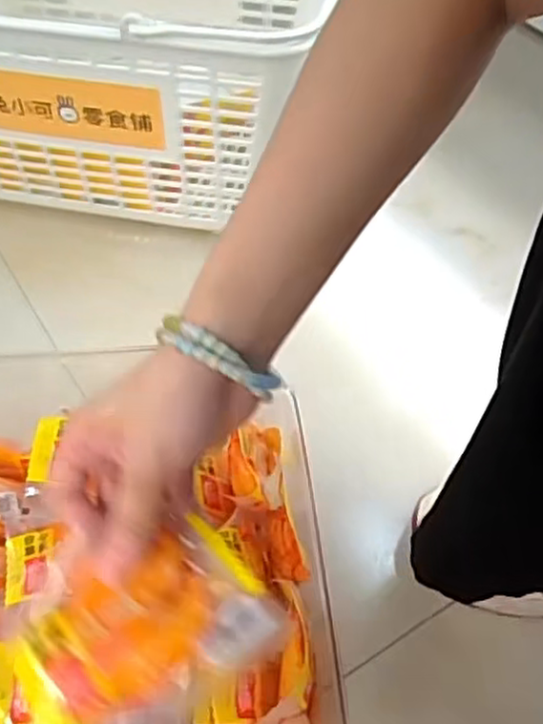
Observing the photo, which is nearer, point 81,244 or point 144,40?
point 144,40

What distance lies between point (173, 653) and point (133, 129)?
460mm

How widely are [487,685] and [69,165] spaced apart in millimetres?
557

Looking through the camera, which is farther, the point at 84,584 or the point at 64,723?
the point at 84,584

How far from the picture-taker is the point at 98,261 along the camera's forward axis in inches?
27.57

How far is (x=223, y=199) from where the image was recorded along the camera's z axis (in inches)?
26.07

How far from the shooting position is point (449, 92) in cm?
32.2

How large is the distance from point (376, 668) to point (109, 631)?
26.0 cm

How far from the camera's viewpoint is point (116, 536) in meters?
0.305

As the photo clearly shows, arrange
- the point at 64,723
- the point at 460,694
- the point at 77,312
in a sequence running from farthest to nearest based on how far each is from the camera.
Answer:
the point at 77,312, the point at 460,694, the point at 64,723

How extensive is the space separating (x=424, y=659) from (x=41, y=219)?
55.1 cm

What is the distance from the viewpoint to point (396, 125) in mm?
320

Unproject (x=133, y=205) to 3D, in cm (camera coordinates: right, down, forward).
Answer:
(-13.8, -15.5, 68.4)

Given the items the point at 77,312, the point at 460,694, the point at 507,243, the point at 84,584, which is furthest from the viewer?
the point at 507,243

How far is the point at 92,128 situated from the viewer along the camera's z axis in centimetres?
61.3

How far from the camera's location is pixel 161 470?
0.975ft

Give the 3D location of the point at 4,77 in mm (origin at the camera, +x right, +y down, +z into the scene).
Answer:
(-230, -244, 584)

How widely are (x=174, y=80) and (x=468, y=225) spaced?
34.1 cm

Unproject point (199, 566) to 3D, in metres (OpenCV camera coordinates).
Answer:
(-0.032, 0.091, 0.309)

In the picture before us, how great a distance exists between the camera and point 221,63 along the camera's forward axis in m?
0.532

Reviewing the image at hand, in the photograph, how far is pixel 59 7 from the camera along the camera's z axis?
0.806m

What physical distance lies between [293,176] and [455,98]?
0.272ft
